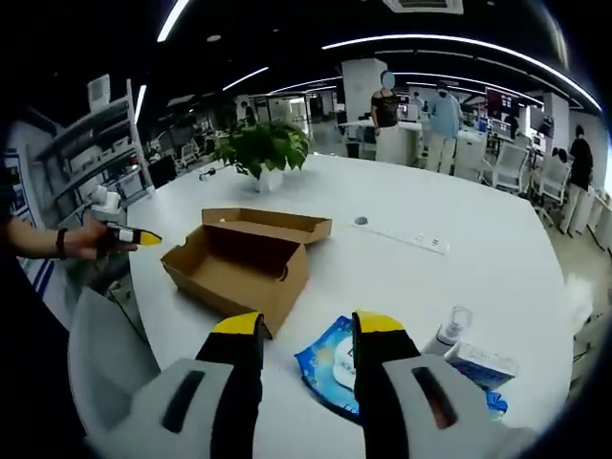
Operator: Work out which of the surface at <267, 394> and the surface at <209, 130> is closer to the camera.
Robot: the surface at <267, 394>
Operator: Taking depth into account, what's the distance between the surface at <268, 98> and the surface at <267, 394>?
Robot: 675.4 centimeters
Operator: How much greater is the camera distance to the surface at <251, 274> than to the surface at <293, 289>?
Robot: 8.6 centimeters
Operator: what's the gap in depth from the surface at <234, 231> to the surface at <268, 98>
Robot: 488.5 centimeters
Operator: Tell me the distance from the camera to the surface at <302, 134>.
Robot: 75.6 centimeters
Operator: Distance from the surface at <234, 231> to the surface at <293, 289>?
Robot: 19.1 centimeters
